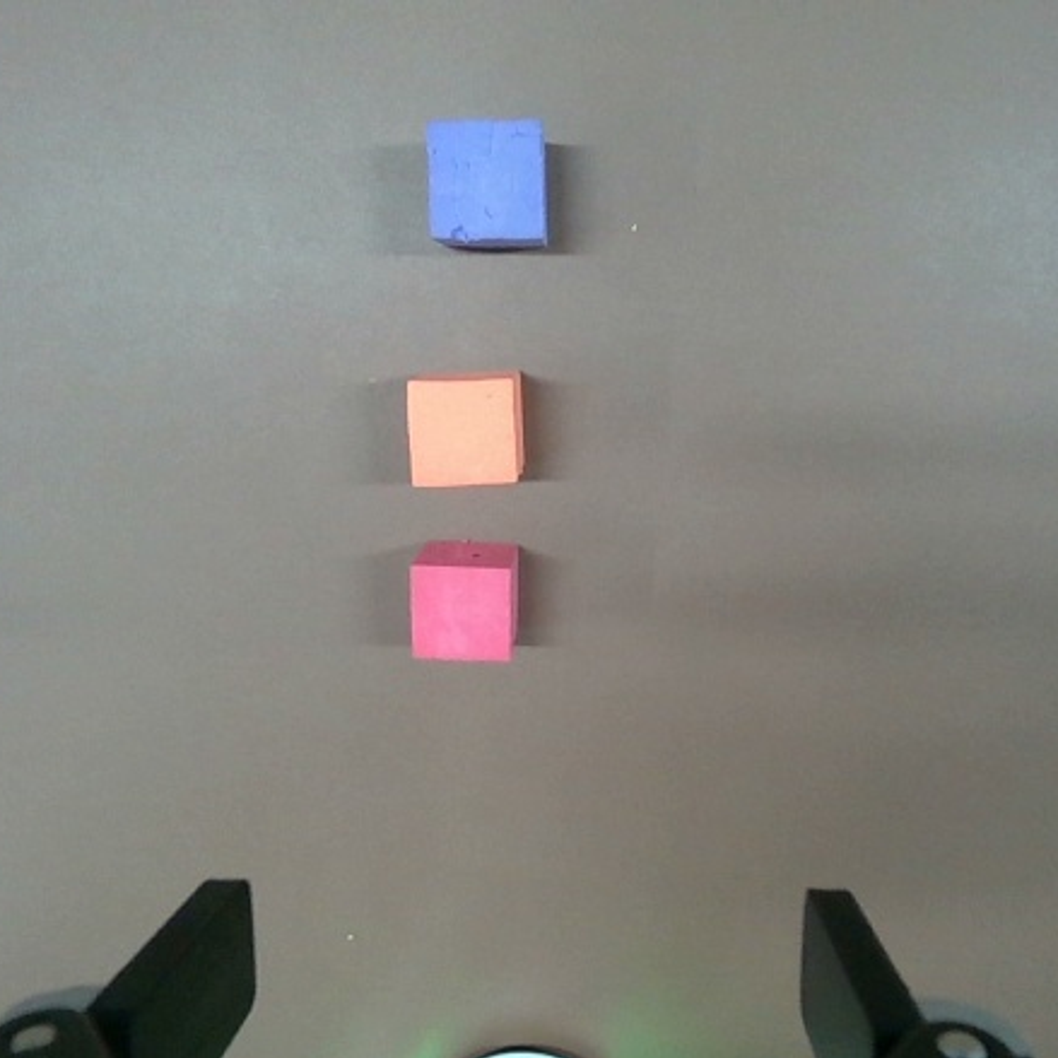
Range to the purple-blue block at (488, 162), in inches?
around 19.3 in
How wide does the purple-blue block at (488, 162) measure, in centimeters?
around 6.1 cm
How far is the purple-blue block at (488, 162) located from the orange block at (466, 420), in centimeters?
around 13.6 cm
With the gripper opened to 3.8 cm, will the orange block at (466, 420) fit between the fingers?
no
